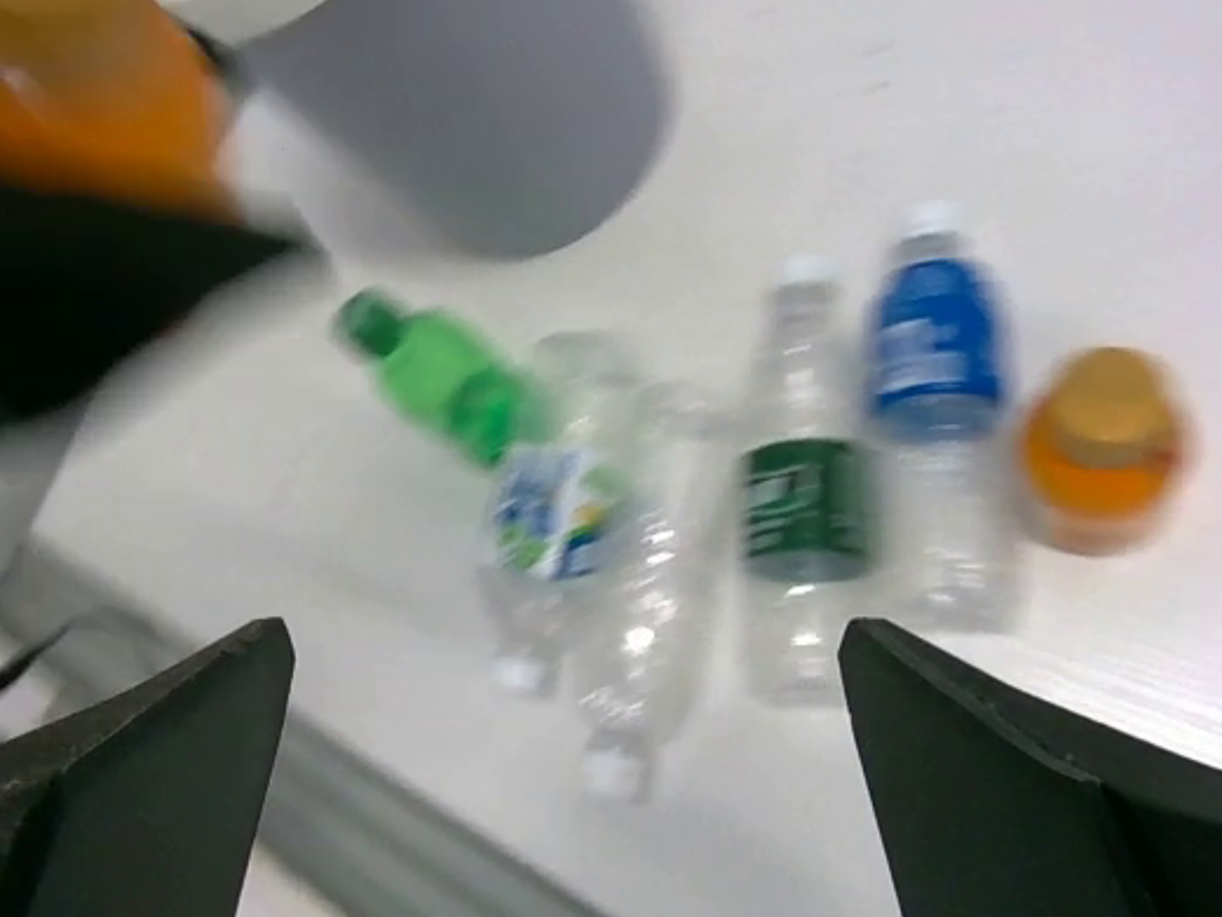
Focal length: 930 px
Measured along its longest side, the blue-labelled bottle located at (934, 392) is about 21.4 cm.
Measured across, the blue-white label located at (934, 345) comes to 5.3 cm.
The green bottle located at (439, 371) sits 48.6 cm from the camera.
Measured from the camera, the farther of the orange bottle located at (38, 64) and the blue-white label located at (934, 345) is the blue-white label.
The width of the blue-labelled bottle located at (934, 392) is 5.7 cm.
